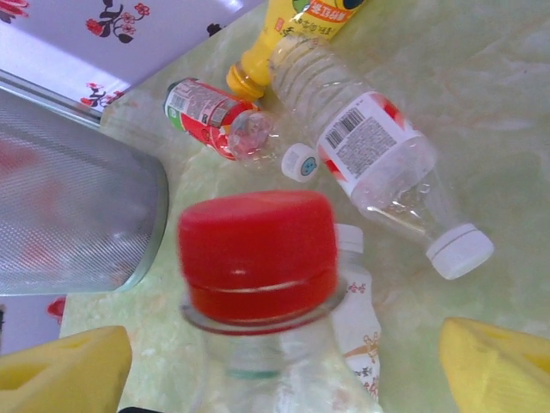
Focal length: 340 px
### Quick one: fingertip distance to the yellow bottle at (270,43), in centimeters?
29 cm.

